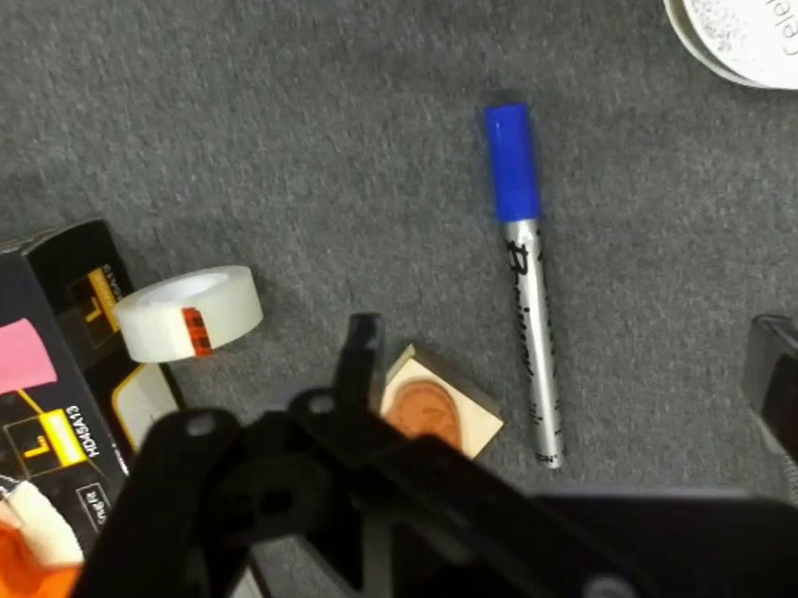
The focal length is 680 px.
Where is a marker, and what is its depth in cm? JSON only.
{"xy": [507, 124], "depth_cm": 26.3}
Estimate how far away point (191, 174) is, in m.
0.283
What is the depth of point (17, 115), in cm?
27.6
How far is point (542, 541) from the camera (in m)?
0.075
